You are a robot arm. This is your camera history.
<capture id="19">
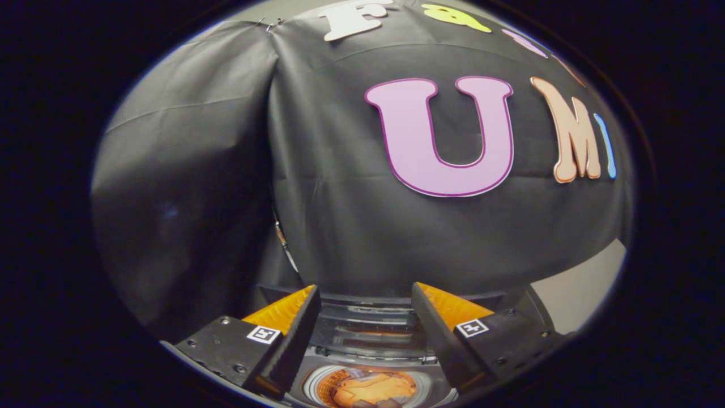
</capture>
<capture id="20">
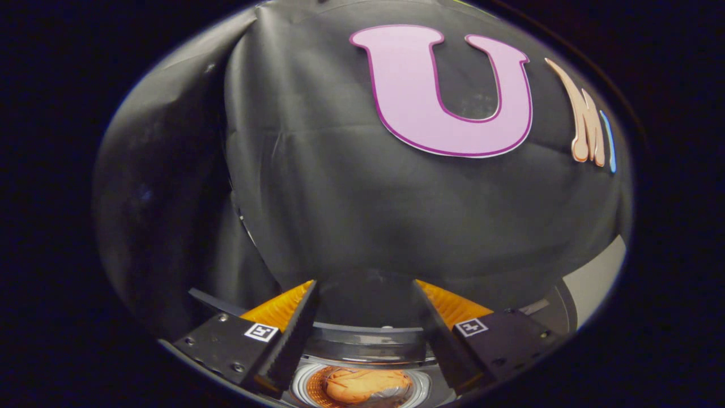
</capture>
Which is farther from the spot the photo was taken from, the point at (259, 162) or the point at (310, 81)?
The point at (259, 162), it's more distant.

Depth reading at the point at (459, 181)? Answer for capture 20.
It's about 10.0 in away.

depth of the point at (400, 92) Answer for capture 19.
It's 11.5 in away.

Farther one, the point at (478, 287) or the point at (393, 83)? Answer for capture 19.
The point at (478, 287) lies farther out.

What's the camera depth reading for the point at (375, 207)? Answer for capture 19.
15.6 in from the camera.

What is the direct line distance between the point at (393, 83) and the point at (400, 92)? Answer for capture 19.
About 1.1 in.

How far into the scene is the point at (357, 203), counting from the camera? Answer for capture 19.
The camera is 15.8 in from the point at (357, 203).

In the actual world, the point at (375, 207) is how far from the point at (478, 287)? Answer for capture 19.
They're about 13.7 in apart.

